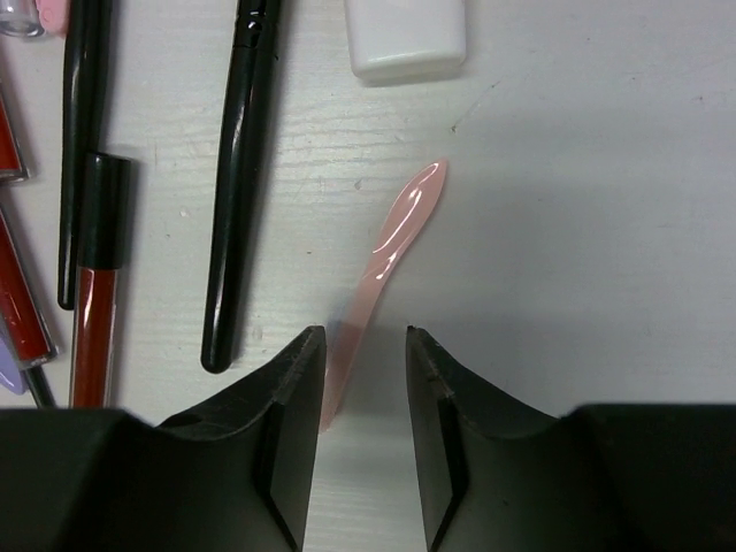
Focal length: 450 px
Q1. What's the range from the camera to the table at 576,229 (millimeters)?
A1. Approximately 144 mm

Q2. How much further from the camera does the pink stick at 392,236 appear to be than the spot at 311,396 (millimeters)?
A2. Approximately 26 mm

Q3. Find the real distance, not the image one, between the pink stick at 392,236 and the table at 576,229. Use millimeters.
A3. Approximately 59 mm

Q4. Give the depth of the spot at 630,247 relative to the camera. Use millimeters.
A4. Approximately 144 mm

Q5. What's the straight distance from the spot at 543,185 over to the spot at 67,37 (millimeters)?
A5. Approximately 159 mm

